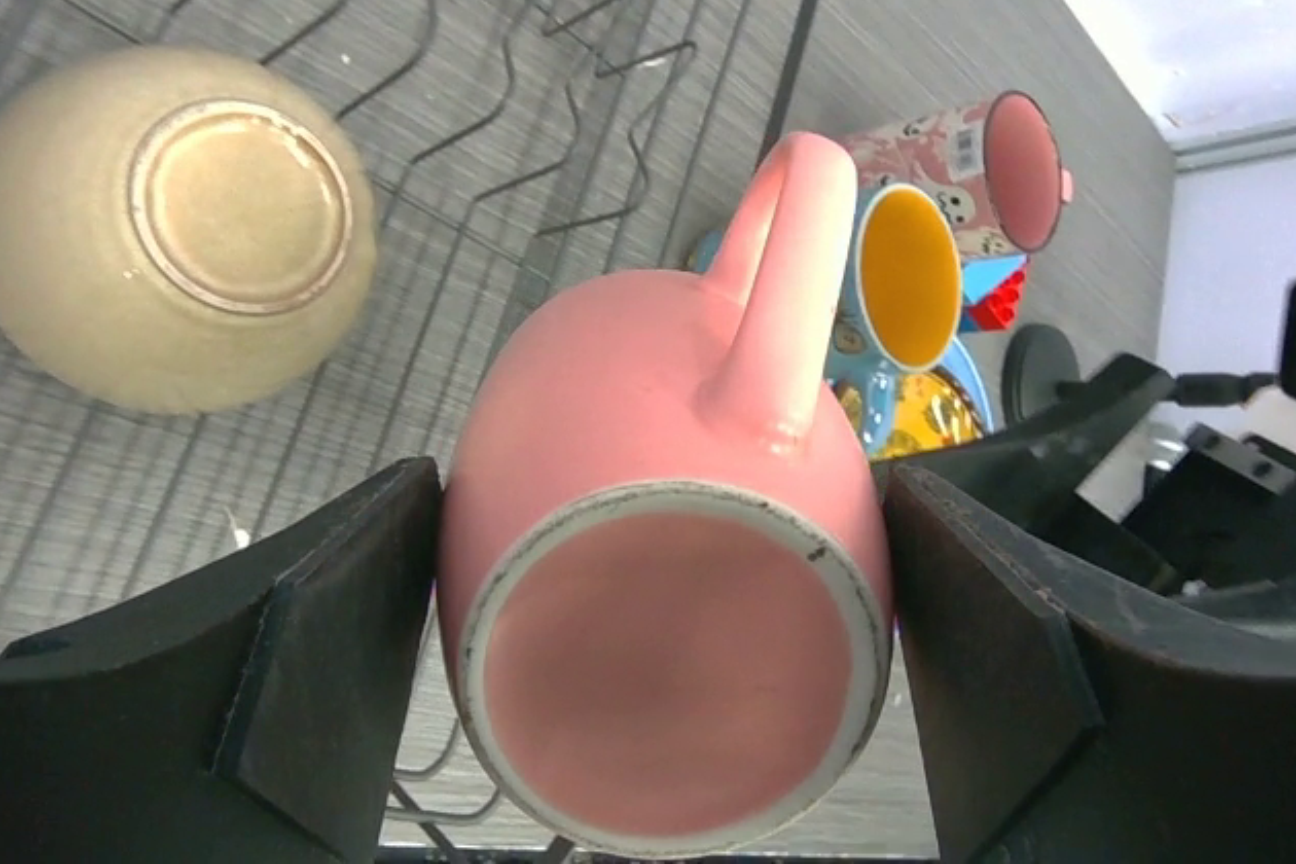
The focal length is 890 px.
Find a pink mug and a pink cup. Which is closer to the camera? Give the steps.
Pink mug: at (663, 566), depth: about 11.6 cm
Pink cup: at (978, 155), depth: about 44.2 cm
Comparison: 11.6 < 44.2
Closer to the camera: pink mug
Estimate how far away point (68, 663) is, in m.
0.063
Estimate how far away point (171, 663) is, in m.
0.069
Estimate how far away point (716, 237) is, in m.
0.468
